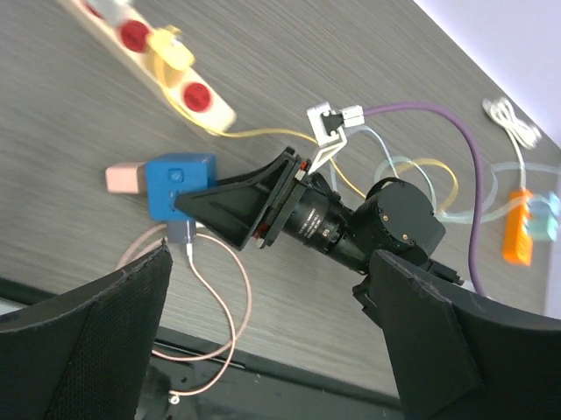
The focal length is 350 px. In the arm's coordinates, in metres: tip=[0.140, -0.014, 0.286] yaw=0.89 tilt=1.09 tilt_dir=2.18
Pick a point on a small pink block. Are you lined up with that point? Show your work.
Small pink block: at (125, 178)
Spot straight below the gripper: (160, 258)
Error right in the image ≈ -0.044 m
Error up in the image ≈ 0.079 m
Image right, in the arm's axes = (cos(yaw), sin(yaw)) = (cos(0.89), sin(0.89)) = (0.629, 0.777)
Image up, in the arm's axes = (-sin(yaw), cos(yaw)) = (-0.777, 0.629)
Move = error right · image right + error up · image up = -0.044 · (0.629, 0.777) + 0.079 · (-0.777, 0.629) = (-0.089, 0.016) m
Goal = tip + move = (0.140, -0.014) + (-0.089, 0.016) = (0.051, 0.002) m
Length of the move = √((-0.089)² + 0.016²) = 0.090 m
Lined up (within 0.02 m)? 0.090 ≥ 0.02, so no
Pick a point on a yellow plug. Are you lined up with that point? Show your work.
Yellow plug: at (164, 48)
Spot straight below the gripper: (160, 258)
Error right in the image ≈ -0.021 m
Error up in the image ≈ 0.206 m
Image right, in the arm's axes = (cos(yaw), sin(yaw)) = (cos(0.89), sin(0.89)) = (0.629, 0.777)
Image up, in the arm's axes = (-sin(yaw), cos(yaw)) = (-0.777, 0.629)
Move = error right · image right + error up · image up = -0.021 · (0.629, 0.777) + 0.206 · (-0.777, 0.629) = (-0.173, 0.113) m
Goal = tip + move = (0.140, -0.014) + (-0.173, 0.113) = (-0.033, 0.099) m
Length of the move = √((-0.173)² + 0.113²) = 0.207 m
Lined up (within 0.02 m)? 0.207 ≥ 0.02, so no
